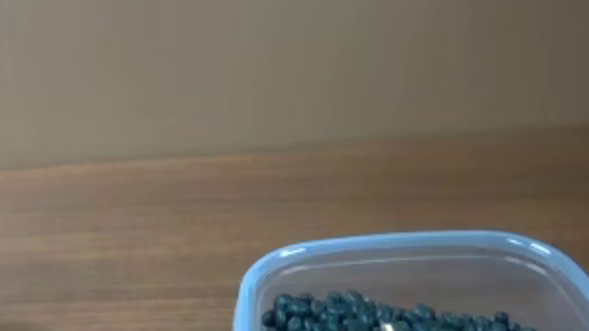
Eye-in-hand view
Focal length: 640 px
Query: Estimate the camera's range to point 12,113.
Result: 60.0 centimetres.
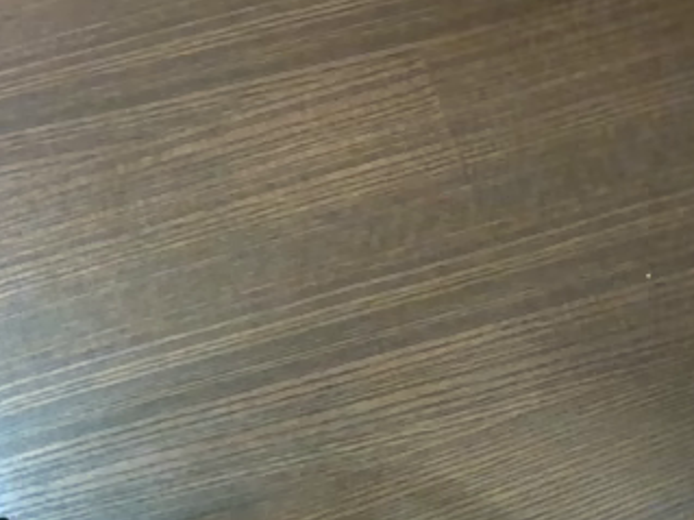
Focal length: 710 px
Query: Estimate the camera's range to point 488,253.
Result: 27.4 centimetres.
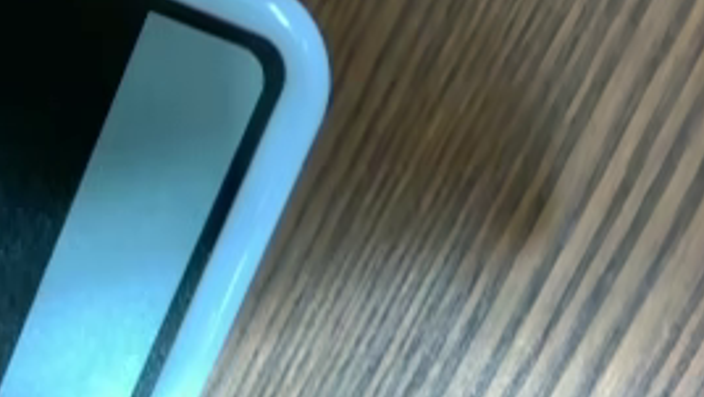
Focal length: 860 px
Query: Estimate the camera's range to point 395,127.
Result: 11.4 centimetres.
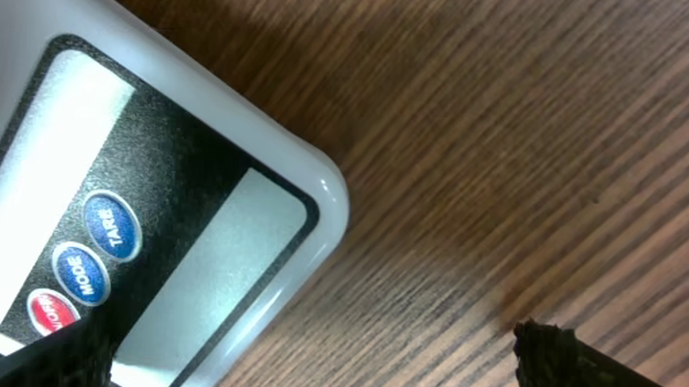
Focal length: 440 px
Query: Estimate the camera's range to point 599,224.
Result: 9.7 centimetres.
